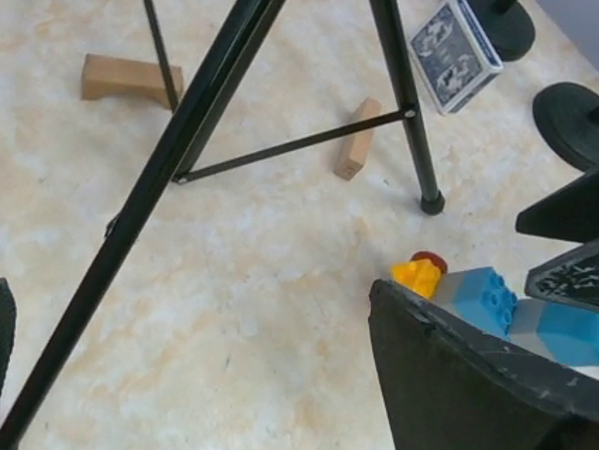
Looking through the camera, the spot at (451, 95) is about 23.6 inches away.
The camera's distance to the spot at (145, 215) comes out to 10.6 inches.
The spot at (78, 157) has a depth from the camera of 16.5 inches.
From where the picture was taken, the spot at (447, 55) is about 23.6 inches away.
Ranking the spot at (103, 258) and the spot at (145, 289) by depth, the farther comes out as the spot at (145, 289).
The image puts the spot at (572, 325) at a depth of 15.6 inches.
